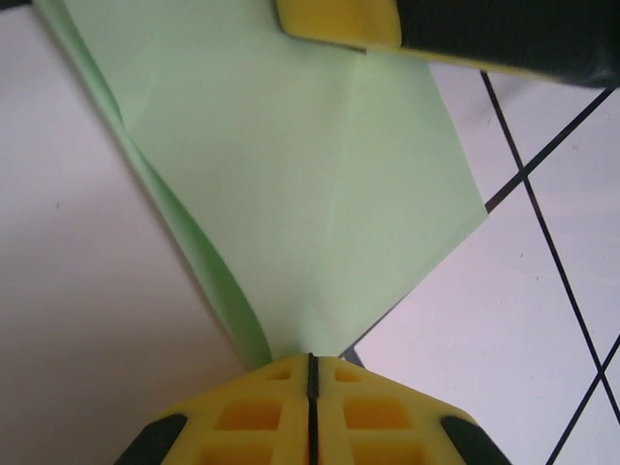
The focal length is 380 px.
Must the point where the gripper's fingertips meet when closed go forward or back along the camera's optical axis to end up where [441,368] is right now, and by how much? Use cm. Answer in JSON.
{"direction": "forward", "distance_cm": 2.6}

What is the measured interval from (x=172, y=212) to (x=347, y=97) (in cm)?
5.7

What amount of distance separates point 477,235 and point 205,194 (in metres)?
0.093

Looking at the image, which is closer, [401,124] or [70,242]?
[70,242]

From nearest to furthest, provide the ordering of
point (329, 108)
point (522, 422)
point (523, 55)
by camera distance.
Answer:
1. point (523, 55)
2. point (329, 108)
3. point (522, 422)

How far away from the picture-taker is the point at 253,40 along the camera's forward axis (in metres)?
0.092

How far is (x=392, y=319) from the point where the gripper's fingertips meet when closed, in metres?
0.030

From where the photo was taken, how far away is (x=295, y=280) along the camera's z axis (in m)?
0.096

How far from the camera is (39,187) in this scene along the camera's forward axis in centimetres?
7.0

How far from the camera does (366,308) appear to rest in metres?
0.106

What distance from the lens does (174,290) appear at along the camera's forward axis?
8.1 centimetres

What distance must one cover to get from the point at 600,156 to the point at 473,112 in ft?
0.295

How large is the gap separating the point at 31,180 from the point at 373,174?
3.15 inches

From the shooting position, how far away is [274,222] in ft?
0.307

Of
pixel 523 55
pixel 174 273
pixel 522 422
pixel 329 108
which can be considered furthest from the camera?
pixel 522 422

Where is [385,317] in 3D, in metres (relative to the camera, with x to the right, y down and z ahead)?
(0.022, 0.024, 0.109)

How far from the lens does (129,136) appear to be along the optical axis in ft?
0.256

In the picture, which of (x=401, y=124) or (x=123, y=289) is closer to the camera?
(x=123, y=289)

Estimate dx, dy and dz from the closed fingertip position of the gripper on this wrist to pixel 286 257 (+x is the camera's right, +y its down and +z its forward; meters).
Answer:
(-0.007, -0.029, 0.001)

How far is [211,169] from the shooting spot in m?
0.086

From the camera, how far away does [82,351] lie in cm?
7.3

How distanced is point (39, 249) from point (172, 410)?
0.125 ft

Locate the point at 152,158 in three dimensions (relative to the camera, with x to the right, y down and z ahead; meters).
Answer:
(-0.033, -0.016, 0.080)

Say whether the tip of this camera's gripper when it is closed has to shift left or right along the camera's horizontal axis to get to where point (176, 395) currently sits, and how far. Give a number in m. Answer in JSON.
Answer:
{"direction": "left", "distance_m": 0.029}

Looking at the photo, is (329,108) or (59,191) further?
(329,108)

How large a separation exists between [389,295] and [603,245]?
129mm

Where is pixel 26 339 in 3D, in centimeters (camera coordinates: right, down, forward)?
(-5.1, 1.9, 6.8)
